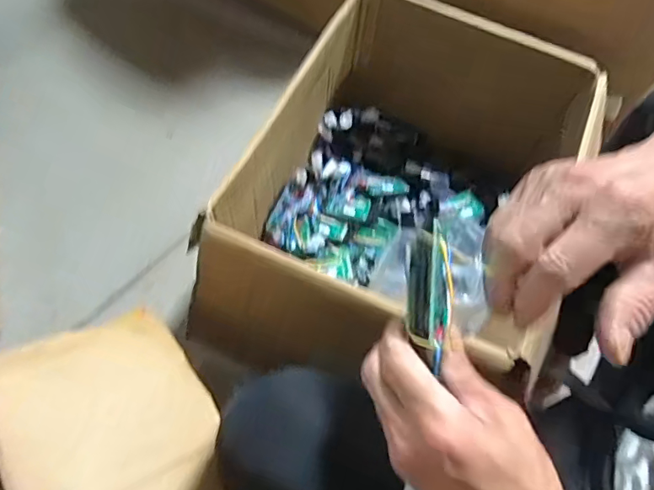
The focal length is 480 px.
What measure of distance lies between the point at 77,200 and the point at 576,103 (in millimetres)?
1079

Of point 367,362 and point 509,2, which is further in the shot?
point 509,2

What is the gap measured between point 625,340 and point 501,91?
78.1cm

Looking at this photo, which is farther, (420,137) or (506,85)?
(420,137)

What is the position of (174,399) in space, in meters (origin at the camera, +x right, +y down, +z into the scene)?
(-0.169, 0.170, 0.537)

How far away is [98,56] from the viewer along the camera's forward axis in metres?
1.167

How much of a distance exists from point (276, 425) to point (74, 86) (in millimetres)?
1138

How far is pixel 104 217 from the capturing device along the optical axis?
1139mm

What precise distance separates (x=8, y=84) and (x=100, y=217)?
1.136 feet

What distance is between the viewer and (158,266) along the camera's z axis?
1.011 m

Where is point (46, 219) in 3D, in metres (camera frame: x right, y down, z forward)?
(-0.619, -0.057, 1.057)

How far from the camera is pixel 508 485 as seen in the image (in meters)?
0.244

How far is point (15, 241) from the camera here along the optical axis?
0.996m

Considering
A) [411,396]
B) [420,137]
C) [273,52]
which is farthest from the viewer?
[273,52]

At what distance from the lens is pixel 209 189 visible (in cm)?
126.0

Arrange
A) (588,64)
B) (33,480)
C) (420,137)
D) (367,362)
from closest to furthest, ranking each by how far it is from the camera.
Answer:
(367,362) < (33,480) < (588,64) < (420,137)

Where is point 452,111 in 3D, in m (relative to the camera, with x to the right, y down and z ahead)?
(0.262, -0.279, 1.003)

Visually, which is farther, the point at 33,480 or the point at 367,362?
the point at 33,480

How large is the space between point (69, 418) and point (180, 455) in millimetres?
117

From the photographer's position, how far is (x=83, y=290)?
1.045 meters

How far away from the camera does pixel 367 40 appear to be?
880 mm

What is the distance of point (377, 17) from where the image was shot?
32.66 inches

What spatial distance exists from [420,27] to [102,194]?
0.807 m
